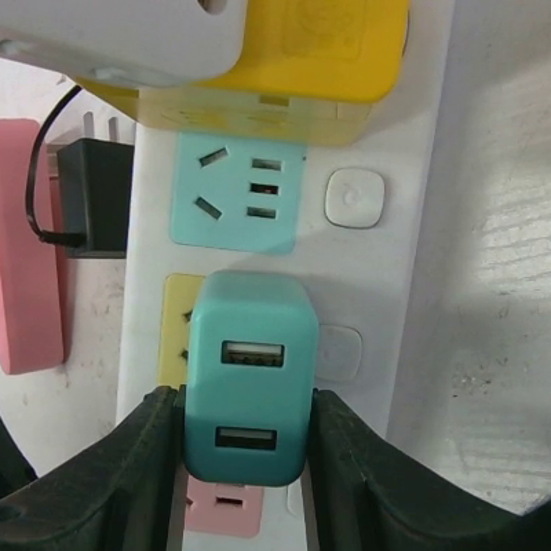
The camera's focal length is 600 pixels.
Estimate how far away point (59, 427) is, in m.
0.352
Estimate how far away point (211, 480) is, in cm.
13.2
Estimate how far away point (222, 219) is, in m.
0.154
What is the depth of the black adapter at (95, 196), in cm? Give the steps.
True size ≈ 5.0 cm
Edges: (95, 139), (95, 256)
Size in pixels = 256 - 139 = 117 px
Depth = focal length · true size / size in pixels = 600 · 5.0 / 117 = 25.6 cm
